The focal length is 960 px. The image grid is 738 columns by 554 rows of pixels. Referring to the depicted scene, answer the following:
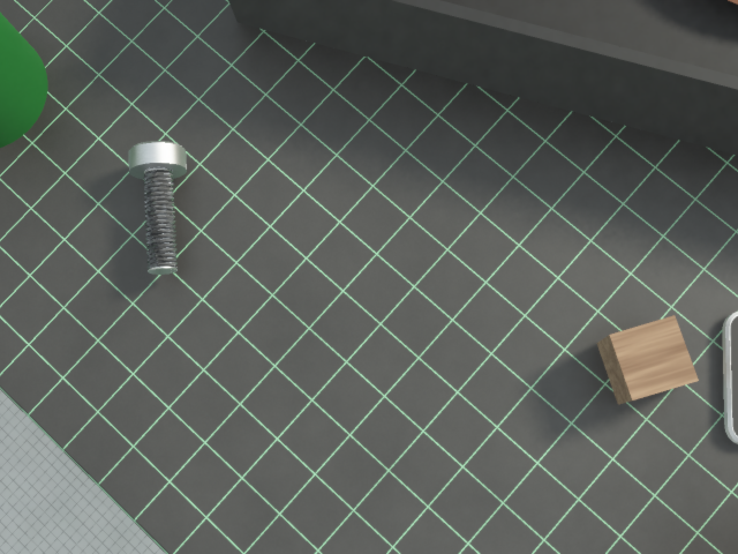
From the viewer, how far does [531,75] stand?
0.49 m

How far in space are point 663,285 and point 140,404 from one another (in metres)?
0.28

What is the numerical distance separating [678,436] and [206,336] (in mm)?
249

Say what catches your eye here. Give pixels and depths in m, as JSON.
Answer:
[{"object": "bolt", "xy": [159, 199], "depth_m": 0.501}, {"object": "cube", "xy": [647, 360], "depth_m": 0.462}]

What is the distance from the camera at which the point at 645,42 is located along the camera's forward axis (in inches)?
20.66

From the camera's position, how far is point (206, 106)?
53.3cm

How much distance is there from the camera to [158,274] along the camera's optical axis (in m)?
0.51

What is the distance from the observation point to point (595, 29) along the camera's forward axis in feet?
1.73

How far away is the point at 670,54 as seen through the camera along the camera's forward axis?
0.52 metres

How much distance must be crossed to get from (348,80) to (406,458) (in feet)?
0.69

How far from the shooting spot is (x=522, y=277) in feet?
1.66

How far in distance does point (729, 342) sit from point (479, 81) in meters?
0.19

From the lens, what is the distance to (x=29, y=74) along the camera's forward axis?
1.687 ft

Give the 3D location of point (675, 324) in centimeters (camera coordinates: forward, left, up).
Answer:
(46.4, -14.8, -2.3)

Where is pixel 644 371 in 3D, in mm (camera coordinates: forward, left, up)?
(461, -132, -45)
